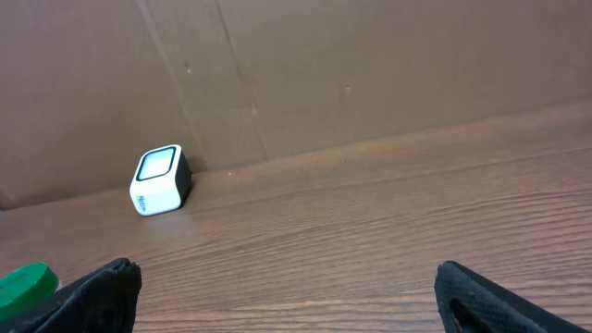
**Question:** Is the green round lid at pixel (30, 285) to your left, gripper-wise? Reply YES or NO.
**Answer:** YES

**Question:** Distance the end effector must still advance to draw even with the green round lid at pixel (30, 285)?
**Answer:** Roughly 6.2 in

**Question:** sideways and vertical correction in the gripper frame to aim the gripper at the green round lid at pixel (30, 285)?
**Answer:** Left: 10.8 in; down: 6.8 in

